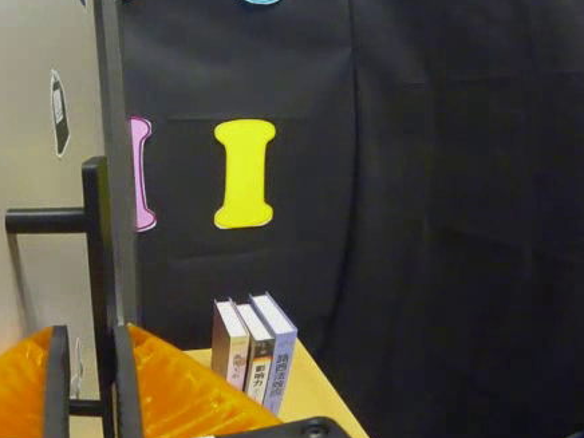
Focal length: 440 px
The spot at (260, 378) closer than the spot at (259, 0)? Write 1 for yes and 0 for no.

1

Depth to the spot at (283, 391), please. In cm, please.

The camera is separated from the spot at (283, 391) by 69.2 cm.

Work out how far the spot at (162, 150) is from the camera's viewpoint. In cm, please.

Relative to the camera, the spot at (162, 150) sits at a depth of 98.0 cm.

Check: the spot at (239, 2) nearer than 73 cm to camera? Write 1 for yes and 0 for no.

0

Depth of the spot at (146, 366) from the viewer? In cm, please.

Looking through the camera, the spot at (146, 366) is about 11.1 cm away.

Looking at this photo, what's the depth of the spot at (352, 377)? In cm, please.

From the look of it, the spot at (352, 377) is 121.7 cm from the camera.

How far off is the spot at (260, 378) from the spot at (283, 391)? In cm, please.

The spot at (283, 391) and the spot at (260, 378) sit about 6.3 cm from each other.

